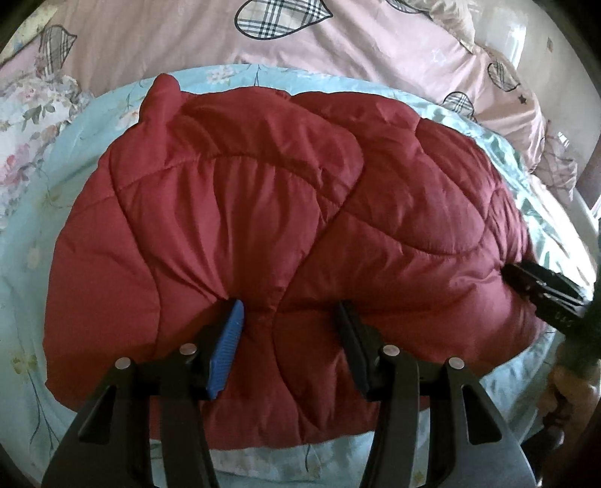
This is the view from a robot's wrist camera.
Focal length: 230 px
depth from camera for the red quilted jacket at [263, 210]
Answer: around 4.8 inches
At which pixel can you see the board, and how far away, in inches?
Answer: not in this picture
